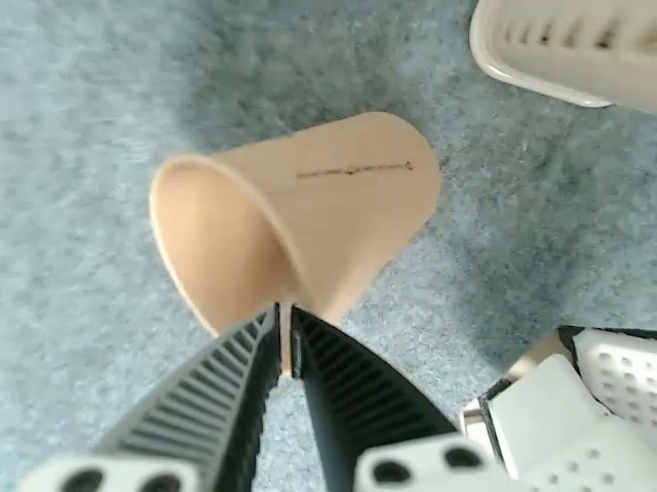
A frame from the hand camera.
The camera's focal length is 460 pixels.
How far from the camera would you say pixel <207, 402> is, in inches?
3.6

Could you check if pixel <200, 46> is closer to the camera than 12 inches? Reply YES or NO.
YES

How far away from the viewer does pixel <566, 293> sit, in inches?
8.6

